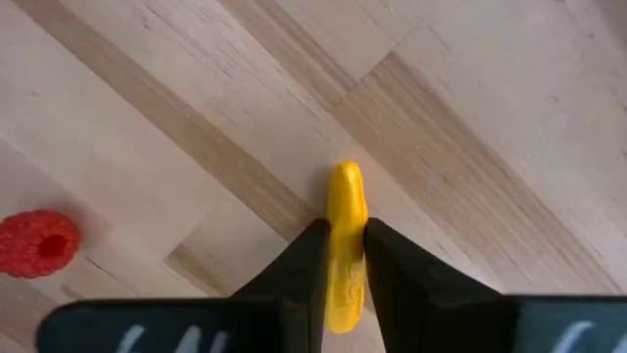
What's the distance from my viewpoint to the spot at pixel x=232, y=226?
11.5 cm
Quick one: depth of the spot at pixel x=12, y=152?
10.9 cm
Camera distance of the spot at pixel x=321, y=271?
7.8 cm
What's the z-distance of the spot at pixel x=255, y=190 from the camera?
10.9 cm
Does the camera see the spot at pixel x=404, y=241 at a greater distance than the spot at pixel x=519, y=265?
no
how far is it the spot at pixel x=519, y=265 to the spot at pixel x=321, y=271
8.1 cm
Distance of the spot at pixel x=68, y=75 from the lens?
9.8 cm
